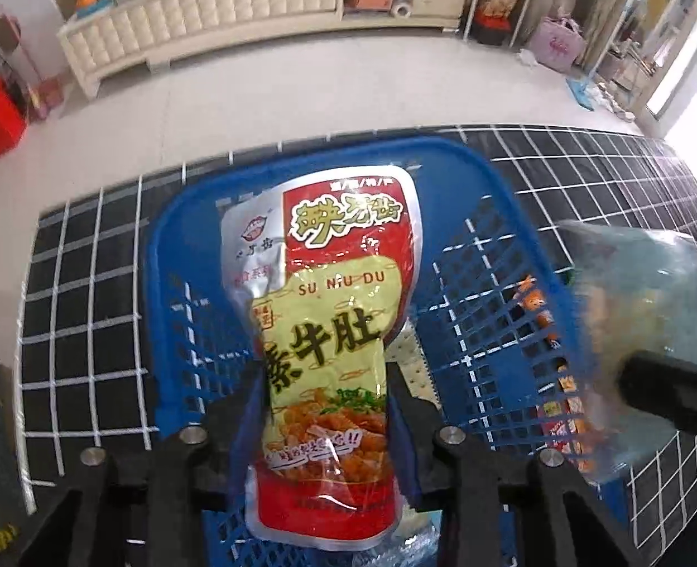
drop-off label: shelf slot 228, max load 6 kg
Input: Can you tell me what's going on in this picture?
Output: A gripper holds a shiny snack packet over a plastic basket on a tiled-looking surface, with a room and a pale cabinet in the background.
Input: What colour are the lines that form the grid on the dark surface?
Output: The grid lines are white.
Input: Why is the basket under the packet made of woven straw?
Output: It isn't straw; the basket is made of plastic.
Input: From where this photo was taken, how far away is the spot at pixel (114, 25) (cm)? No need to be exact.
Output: Estimated at 76 cm.
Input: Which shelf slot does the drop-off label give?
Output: The label gives shelf slot 228.
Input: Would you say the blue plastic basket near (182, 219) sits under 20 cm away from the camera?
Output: yes
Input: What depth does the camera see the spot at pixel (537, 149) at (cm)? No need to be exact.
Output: I'd estimate 35 cm.
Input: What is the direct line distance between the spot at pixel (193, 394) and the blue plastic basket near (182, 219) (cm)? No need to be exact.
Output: I'd say 8 cm.
